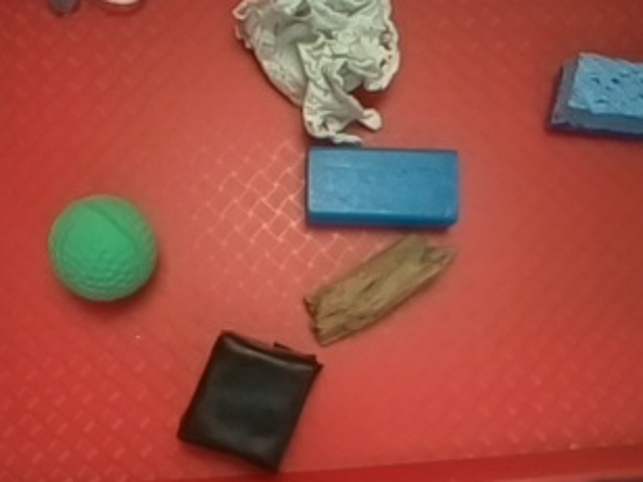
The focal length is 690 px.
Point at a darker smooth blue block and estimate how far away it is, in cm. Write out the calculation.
Position in the image: (385, 184)
Edge pixels: (308, 185), (458, 189)
Apparent size = √((458 - 308)² + (189 - 185)²) = 150 px
True size ≈ 6.1 cm
Depth = focal length × true size / apparent size = 690 × 6.1 / 150 = 28.1 cm
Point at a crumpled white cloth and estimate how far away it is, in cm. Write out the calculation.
Position in the image: (322, 30)
Edge pixels: (277, 86), (388, 2)
Apparent size = √((388 - 277)² + (86 - 2)²) = 139 px
True size ≈ 5.7 cm
Depth = focal length × true size / apparent size = 690 × 5.7 / 139 = 28.3 cm
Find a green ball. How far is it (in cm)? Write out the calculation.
Position in the image: (105, 247)
Edge pixels: (49, 249), (157, 249)
Apparent size = 157 - 49 = 108 px
True size ≈ 4.1 cm
Depth = focal length × true size / apparent size = 690 × 4.1 / 108 = 26.2 cm
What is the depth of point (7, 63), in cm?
29.2
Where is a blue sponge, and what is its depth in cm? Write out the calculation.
Position in the image: (637, 97)
Edge pixels: (635, 135), (641, 60)
Apparent size = √((641 - 635)² + (135 - 60)²) = 75 px
True size ≈ 3.0 cm
Depth = focal length × true size / apparent size = 690 × 3.0 / 75 = 27.6 cm
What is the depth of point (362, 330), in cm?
28.8
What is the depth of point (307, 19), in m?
0.27
